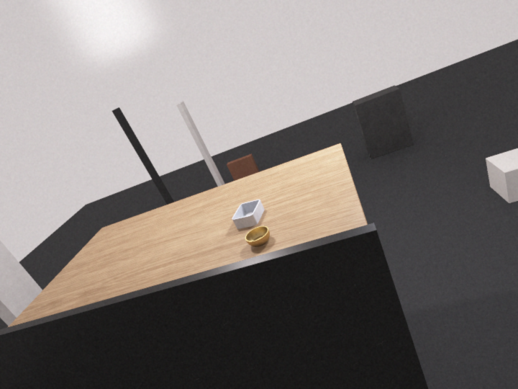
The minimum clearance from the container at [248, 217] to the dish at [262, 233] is 7.5 centimetres.
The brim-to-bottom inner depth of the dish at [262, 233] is 2.5 centimetres.
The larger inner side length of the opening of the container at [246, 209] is 9.3 centimetres.
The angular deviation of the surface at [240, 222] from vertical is 0 degrees.
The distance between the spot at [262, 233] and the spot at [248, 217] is 9.6 centimetres.
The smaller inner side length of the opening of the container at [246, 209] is 7.1 centimetres.
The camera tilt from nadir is 68 degrees.
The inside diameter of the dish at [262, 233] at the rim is 6.6 centimetres.
